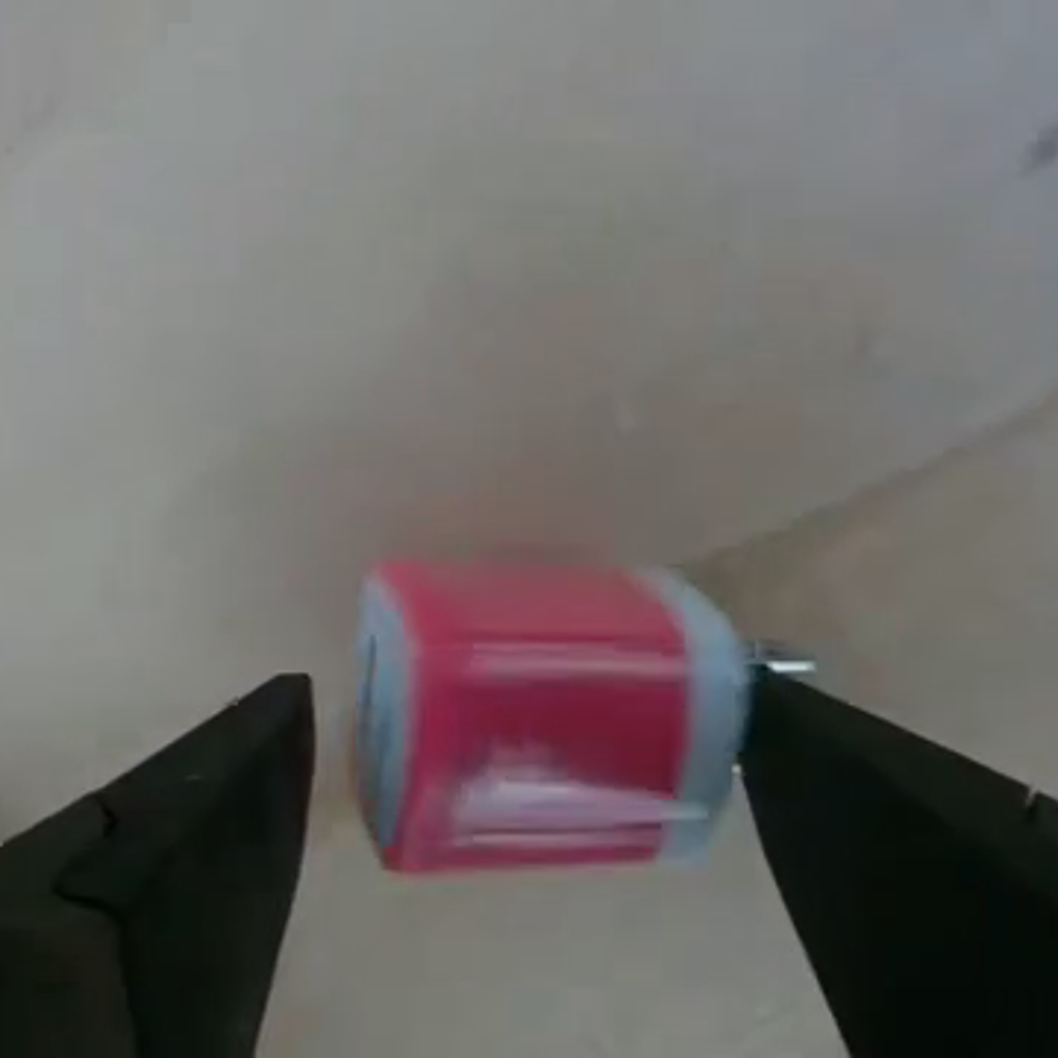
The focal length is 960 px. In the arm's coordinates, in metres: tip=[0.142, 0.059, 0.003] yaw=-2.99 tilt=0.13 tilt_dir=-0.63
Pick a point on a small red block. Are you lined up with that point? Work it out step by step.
Small red block: pixel (548, 715)
Spot straight below the gripper: (522, 707)
Offset right in the image ≈ 0.003 m
Offset up in the image ≈ 0.007 m
Image right, in the arm's axes = (cos(yaw), sin(yaw)) = (cos(-2.99), sin(-2.99)) = (-0.989, -0.151)
Image up, in the arm's axes = (-sin(yaw), cos(yaw)) = (0.151, -0.989)
Move = offset right × image right + offset up × image up = 0.003 × (-0.989, -0.151) + 0.007 × (0.151, -0.989) = (-0.002, -0.007) m
New position = tip + move = (0.142, 0.059) + (-0.002, -0.007) = (0.140, 0.052) m
Length of the move = √((-0.002)² + (-0.007)²) = 0.007 m
Lined up (within 0.02 m)? 0.007 < 0.02, so yes
